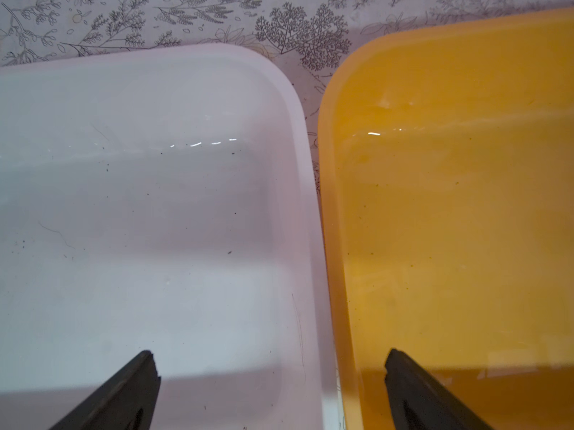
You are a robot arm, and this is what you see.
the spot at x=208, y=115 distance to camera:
179 millimeters
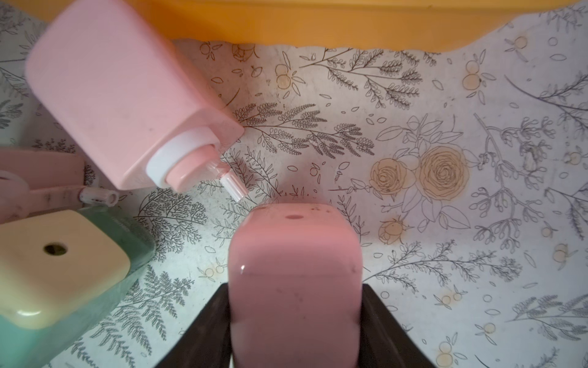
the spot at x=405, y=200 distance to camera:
159 millimeters
